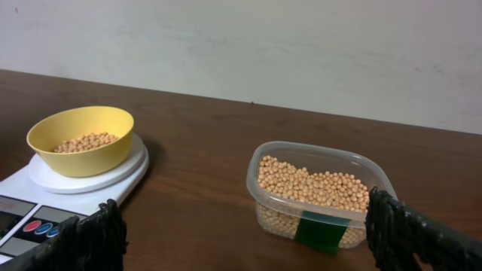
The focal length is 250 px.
| end effector advance needed to reach the scale at <46, 196> (inches) | 6.1 |
| the scale at <46, 196> horizontal side vs hand | left |
| gripper lateral delta to the bowl at <79, 121> (inches; use signs: + is right) | -9.1 |
